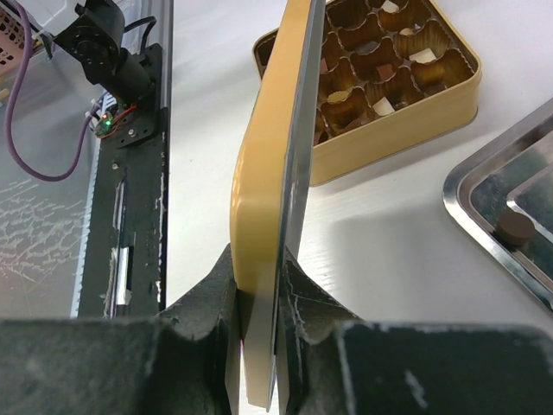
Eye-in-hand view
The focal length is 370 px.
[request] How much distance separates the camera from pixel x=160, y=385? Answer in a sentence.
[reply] Its depth is about 1.5 in.
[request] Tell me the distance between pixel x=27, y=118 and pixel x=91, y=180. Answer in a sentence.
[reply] I'd say 11.2 in.
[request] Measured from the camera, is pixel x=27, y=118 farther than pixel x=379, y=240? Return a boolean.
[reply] True
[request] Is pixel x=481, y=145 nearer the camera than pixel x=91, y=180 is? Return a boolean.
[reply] True
